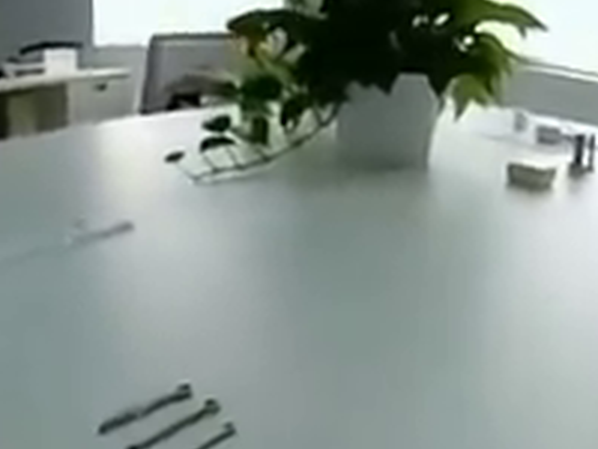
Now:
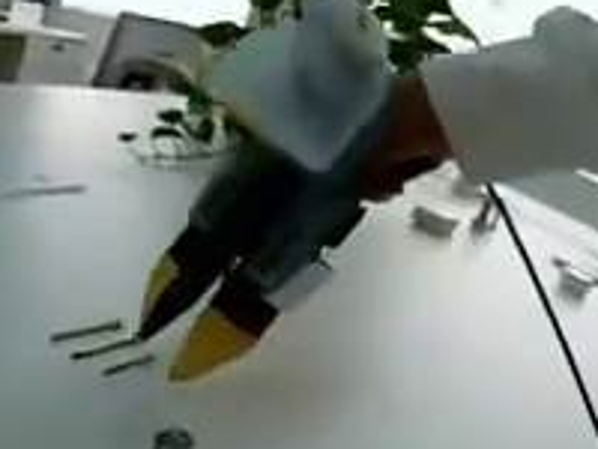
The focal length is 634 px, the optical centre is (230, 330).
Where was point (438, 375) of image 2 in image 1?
[590, 365]
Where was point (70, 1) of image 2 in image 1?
[102, 39]
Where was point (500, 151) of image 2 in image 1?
moved
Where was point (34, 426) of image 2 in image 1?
out of view
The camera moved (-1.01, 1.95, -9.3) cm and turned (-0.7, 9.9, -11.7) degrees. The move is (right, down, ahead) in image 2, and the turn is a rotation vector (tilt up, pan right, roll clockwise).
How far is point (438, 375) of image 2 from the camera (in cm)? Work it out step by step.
Same point in image 1: (590, 365)
Lens distortion: too large to triangulate
Depth ≈ 45.9 cm
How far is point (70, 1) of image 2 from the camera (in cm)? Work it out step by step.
Same point in image 1: (102, 39)
Lens distortion: too large to triangulate
Depth ≈ 392.9 cm
